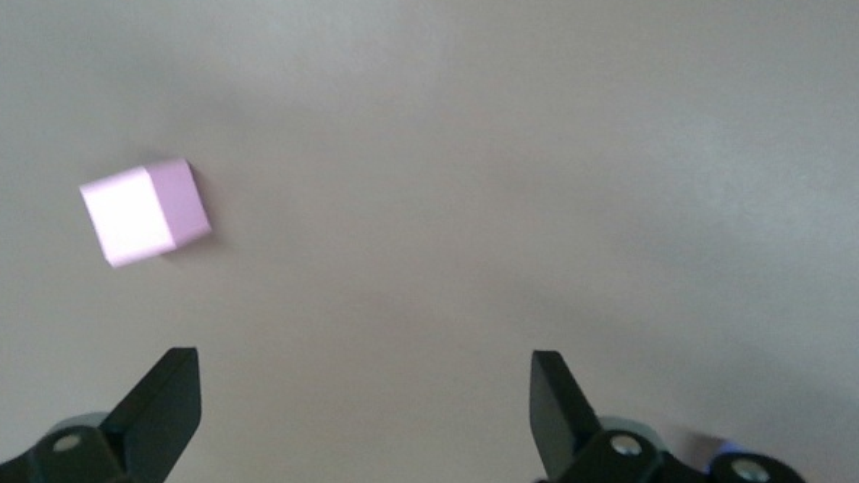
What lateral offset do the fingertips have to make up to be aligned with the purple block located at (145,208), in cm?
18.5 centimeters to the left
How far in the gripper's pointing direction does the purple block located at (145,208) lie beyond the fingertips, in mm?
265 millimeters
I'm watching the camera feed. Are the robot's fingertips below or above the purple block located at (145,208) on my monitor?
below
